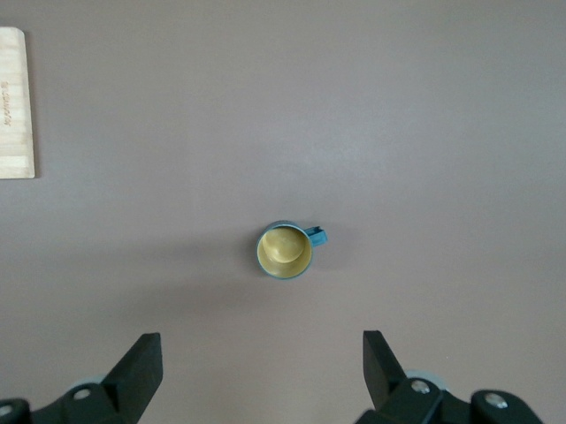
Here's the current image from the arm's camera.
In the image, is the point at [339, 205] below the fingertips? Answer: No.
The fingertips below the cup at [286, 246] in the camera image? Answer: Yes.
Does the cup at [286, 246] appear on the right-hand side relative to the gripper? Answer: Yes.
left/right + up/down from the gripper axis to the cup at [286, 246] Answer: Right: 0.6 inches / down: 1.8 inches.
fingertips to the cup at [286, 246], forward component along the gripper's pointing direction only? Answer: About 16.4 inches.
